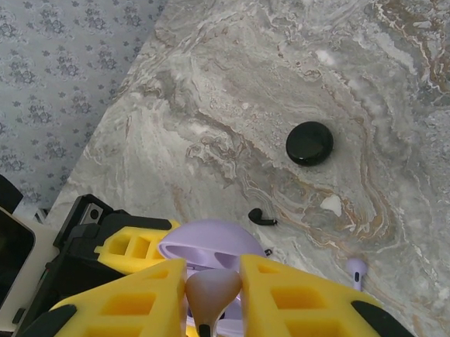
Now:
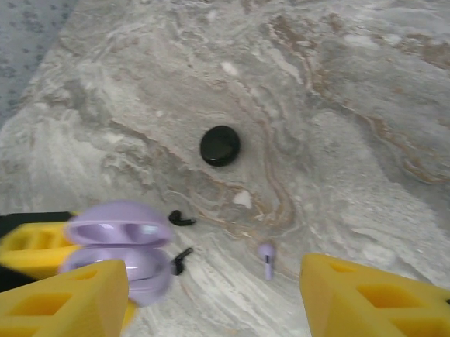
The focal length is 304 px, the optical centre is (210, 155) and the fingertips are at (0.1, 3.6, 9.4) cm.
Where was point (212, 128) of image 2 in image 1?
[302, 123]
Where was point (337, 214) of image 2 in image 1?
out of view
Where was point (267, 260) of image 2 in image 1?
[356, 277]
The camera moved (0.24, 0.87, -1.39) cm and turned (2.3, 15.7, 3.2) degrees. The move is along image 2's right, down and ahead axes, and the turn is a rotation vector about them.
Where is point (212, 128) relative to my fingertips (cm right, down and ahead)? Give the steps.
In image 1: (302, 123)
Lens distortion: small
Without the rotation = (302, 123) rotated by (-2.3, -15.7, -3.2) degrees = (214, 134)
Disparity in y = 134 − 128 = 6 px, too small to triangulate
Depth by eye ≈ 35.4 cm
Right of the camera = (x − centre x) × depth / focal length = (212 − 210) × 35.4 / 304 = 0.2 cm
Down from the camera = (y − centre y) × depth / focal length = (128 − 155) × 35.4 / 304 = -3.1 cm
From the fingertips = (right, down, depth) − fingertips = (0.2, -3.1, 35.4) − (0.1, 3.6, 9.4) = (0.1, -6.7, 26.0) cm
If I closed now, would that point be between the fingertips? no
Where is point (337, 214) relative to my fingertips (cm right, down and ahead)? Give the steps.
In image 1: out of view, so can't triangulate
Depth by eye ≈ 28.1 cm
Right of the camera ≈ 11.8 cm
Down from the camera ≈ 5.6 cm
From the fingertips = (right, down, depth) − fingertips = (11.8, 5.6, 28.1) − (0.1, 3.6, 9.4) = (11.7, 2.0, 18.7) cm
If I closed now, would that point be between the fingertips? no
